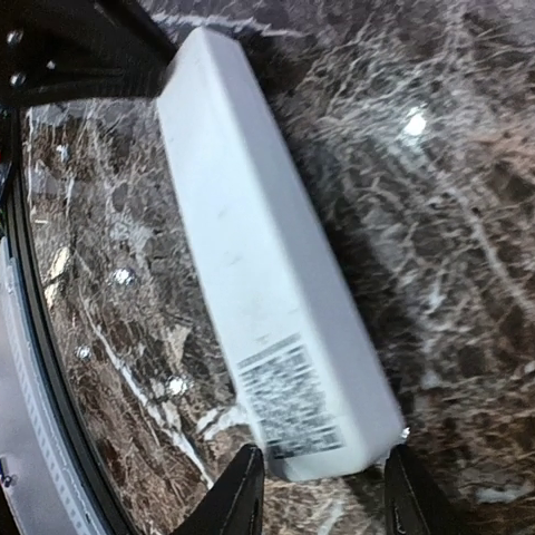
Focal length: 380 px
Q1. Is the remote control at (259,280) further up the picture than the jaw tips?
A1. Yes

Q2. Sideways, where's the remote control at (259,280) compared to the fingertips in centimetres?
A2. Left 1.7 cm

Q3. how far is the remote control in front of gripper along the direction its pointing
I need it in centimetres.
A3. 2.0 cm

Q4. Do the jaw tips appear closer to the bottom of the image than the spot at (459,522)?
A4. No

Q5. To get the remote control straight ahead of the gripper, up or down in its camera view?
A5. Up

